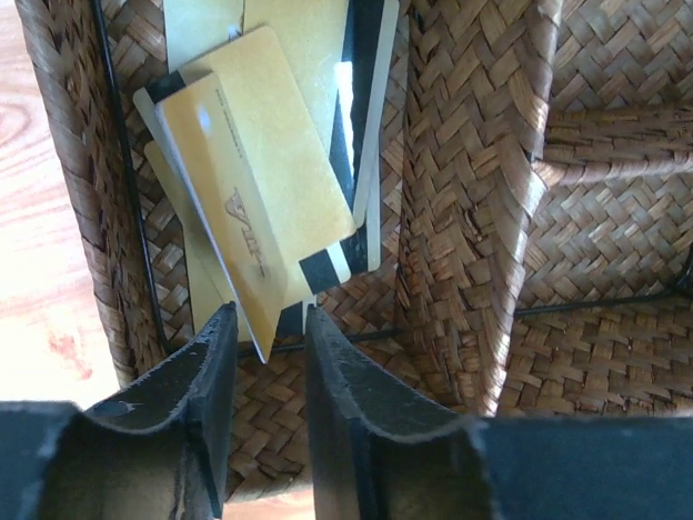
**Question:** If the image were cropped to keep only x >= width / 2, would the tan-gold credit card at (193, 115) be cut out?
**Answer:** Yes.

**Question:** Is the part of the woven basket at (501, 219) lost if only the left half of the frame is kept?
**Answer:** Yes.

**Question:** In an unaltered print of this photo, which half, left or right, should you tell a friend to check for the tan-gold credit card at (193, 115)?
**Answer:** Left.

